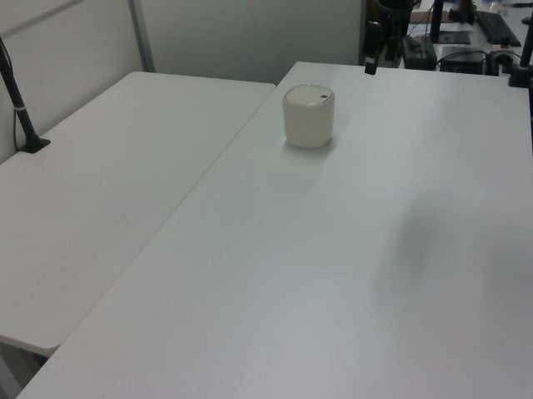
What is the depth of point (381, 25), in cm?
91.7
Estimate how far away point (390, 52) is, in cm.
104.6
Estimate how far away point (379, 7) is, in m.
0.932
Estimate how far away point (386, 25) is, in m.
0.939
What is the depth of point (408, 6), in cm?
92.3
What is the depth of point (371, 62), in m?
0.972
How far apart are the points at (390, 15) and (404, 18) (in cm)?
9.2
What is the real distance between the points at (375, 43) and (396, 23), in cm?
8.1
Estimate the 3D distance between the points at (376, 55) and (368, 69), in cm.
3.5
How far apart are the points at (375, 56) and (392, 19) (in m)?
0.073
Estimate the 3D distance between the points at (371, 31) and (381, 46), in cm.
4.1
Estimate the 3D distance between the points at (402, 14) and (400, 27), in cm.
5.3
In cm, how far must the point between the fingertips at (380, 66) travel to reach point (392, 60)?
4.4
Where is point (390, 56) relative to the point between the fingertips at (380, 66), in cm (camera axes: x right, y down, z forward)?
2.6, -2.7, 2.4
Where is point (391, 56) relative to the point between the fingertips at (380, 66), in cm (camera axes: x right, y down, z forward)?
2.7, -2.8, 2.2
